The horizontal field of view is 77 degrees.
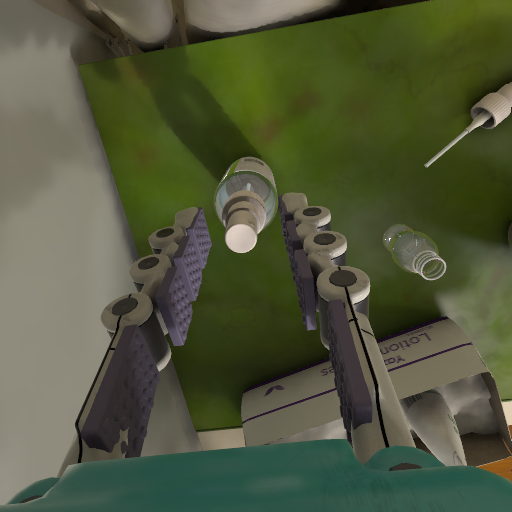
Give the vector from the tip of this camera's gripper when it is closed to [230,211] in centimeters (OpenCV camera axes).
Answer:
(-0.7, -1.4, 1.1)

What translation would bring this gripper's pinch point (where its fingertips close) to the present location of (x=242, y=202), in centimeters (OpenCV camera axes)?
(-0.1, -2.0, 1.8)

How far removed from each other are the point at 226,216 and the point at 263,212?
2.0 centimetres

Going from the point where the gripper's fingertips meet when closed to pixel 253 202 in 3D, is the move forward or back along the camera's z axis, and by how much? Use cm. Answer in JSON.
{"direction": "forward", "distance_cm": 2.0}

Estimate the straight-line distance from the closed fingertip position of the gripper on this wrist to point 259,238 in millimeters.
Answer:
144

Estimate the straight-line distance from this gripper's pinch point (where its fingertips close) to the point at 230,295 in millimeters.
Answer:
174

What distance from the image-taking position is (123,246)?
11.78 inches

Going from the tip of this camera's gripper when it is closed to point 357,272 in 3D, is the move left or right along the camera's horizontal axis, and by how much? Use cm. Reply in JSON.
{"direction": "right", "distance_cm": 3.6}

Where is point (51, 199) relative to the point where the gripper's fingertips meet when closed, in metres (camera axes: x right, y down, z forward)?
(-0.126, -0.029, 0.060)

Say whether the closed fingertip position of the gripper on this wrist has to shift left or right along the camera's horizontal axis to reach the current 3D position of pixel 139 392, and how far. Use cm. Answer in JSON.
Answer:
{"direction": "left", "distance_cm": 2.5}

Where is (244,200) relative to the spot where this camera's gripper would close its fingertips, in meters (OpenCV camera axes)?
(0.000, -0.021, 0.020)

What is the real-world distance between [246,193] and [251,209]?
0.68 inches

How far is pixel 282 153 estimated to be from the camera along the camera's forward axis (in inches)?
10.36

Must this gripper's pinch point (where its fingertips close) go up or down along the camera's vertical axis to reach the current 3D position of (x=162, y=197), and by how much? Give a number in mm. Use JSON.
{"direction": "up", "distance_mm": 42}

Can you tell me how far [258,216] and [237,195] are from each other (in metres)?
0.020

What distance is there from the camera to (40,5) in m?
0.225

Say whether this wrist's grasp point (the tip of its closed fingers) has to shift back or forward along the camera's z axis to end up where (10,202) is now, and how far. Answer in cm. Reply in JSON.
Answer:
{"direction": "forward", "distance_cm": 2.7}

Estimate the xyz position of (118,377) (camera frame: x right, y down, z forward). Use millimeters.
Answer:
(-33, 29, 77)

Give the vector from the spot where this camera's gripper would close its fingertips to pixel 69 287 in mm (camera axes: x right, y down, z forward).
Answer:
(-118, 29, 66)

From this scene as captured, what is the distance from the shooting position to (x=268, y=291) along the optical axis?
31.4 cm
